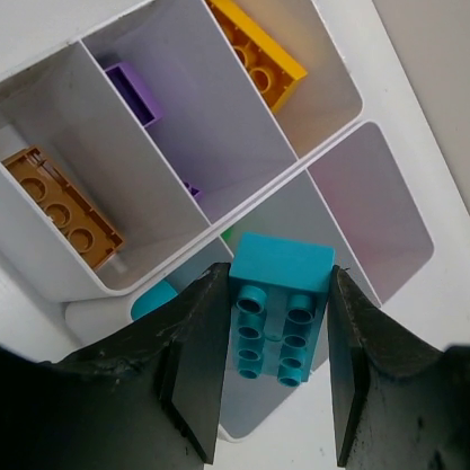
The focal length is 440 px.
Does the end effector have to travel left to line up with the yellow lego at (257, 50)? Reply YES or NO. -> YES
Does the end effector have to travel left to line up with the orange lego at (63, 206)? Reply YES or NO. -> YES
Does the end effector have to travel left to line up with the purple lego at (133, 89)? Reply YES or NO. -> YES
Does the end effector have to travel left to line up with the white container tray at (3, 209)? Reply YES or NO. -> YES
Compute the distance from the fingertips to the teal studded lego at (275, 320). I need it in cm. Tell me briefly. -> About 1.4 centimetres.
